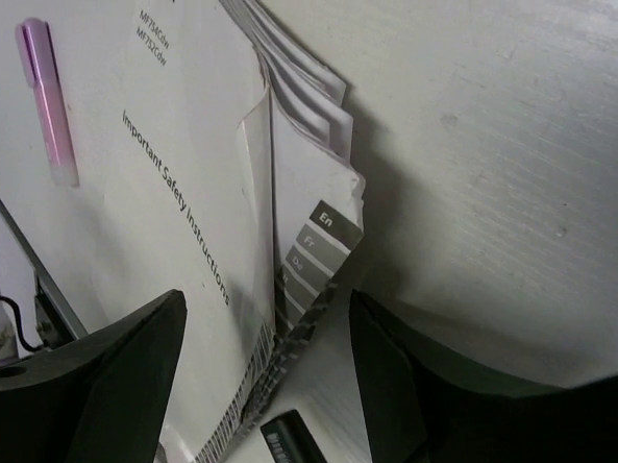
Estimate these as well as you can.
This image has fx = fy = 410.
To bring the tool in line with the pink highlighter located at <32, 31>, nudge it left.
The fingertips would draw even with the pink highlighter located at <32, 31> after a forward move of 0.218 m.
